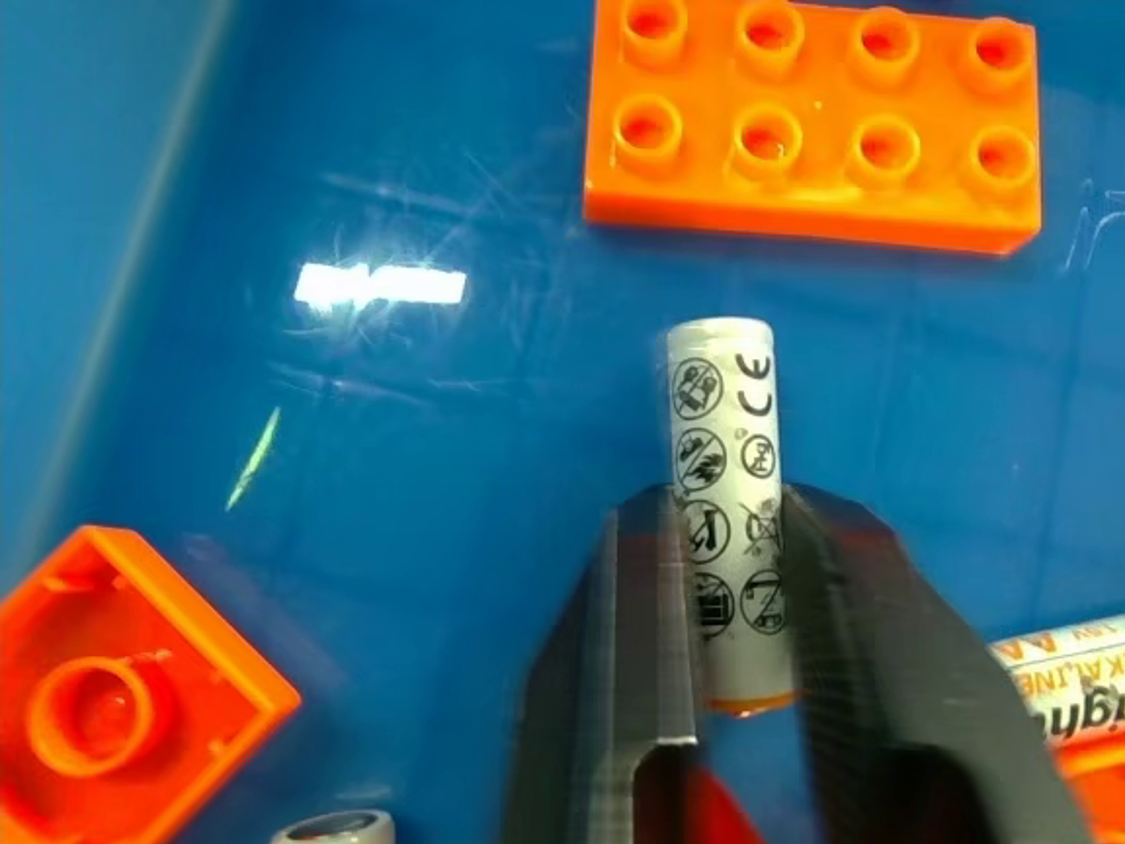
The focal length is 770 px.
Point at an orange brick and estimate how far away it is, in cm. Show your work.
Location: (879, 126)
Opposite edges: (591, 102), (1037, 138)
Apparent span = √((1037 - 591)² + (138 - 102)²) = 447 px
Real span ≈ 6.3 cm
Depth = focal length · real span / apparent span = 770 · 6.3 / 447 = 10.9 cm
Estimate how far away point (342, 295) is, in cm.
11.1
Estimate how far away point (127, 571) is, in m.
0.090
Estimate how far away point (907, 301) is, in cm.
11.6
